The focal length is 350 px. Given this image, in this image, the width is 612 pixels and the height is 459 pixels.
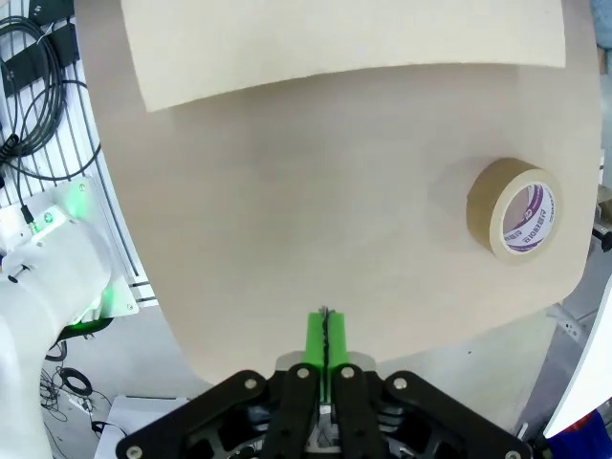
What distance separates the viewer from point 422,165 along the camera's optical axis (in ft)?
1.060

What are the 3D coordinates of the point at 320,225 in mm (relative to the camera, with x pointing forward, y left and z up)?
(339, -15, 13)

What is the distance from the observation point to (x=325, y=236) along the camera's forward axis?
1.129ft

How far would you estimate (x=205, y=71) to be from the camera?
0.618 ft

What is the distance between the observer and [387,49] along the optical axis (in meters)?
0.191

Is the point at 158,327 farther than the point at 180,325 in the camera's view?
Yes

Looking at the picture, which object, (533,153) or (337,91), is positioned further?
(533,153)

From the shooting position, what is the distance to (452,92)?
0.966 feet

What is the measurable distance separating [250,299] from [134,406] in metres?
1.710

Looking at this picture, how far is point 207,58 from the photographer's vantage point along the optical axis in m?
0.184

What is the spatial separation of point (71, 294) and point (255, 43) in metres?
0.389

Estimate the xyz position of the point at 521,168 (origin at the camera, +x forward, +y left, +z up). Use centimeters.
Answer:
(29.3, -21.9, 7.0)

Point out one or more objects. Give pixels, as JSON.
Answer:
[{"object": "brown tape roll", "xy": [513, 210]}]

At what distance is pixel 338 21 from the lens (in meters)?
0.180

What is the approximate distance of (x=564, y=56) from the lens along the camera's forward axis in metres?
0.196

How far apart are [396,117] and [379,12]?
0.133 meters

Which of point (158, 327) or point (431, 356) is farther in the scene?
point (431, 356)

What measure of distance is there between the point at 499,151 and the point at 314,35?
9.90 inches
